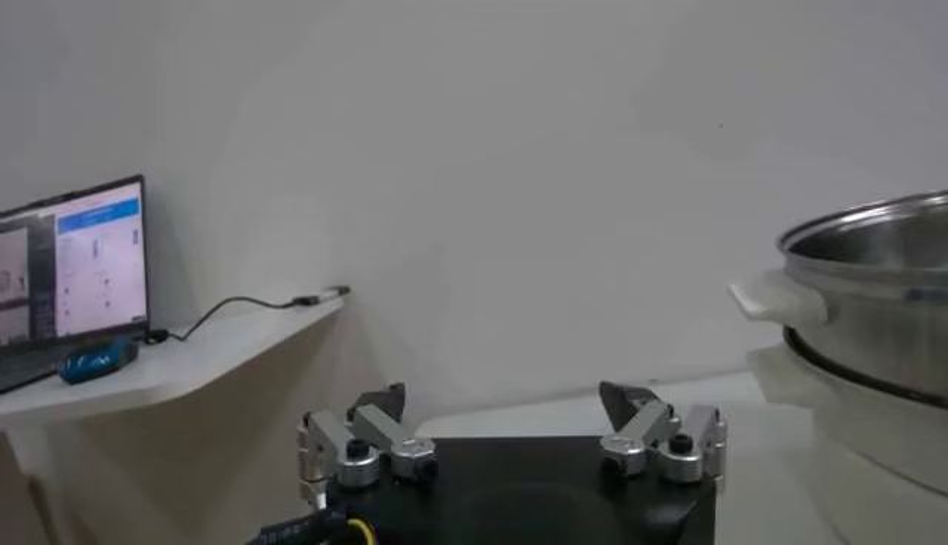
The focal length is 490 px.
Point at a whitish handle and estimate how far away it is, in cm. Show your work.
Location: (775, 299)
Endpoints: (729, 289), (825, 305)
Span in the image = √((825 - 729)² + (305 - 289)²) = 97 px
True span ≈ 6.8 cm
Depth = focal length · true span / span in the image = 490 · 6.8 / 97 = 34.4 cm
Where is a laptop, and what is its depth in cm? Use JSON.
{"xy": [74, 267], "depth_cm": 76.4}
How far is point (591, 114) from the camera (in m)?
0.645
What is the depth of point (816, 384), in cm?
31.8
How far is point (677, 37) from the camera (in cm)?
60.9
